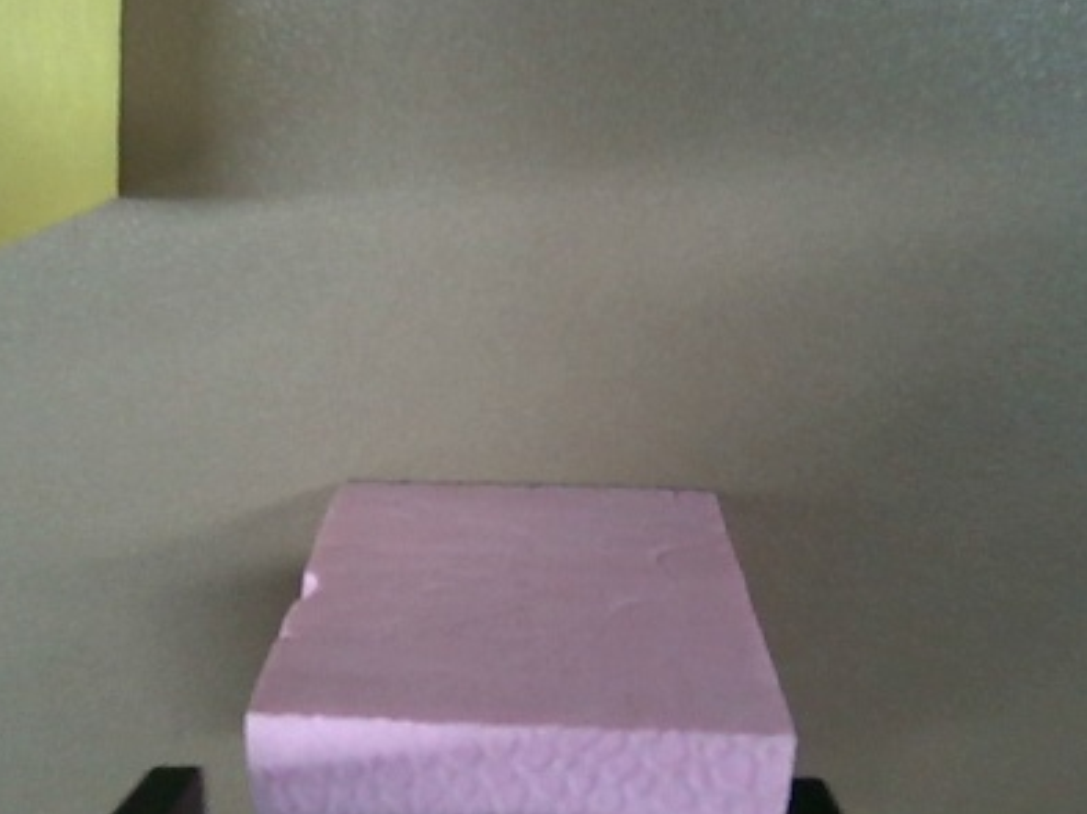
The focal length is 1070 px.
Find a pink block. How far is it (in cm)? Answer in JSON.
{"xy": [525, 674], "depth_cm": 12.4}
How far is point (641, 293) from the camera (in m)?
0.161
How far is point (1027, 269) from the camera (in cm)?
16.1
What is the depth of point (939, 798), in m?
0.196
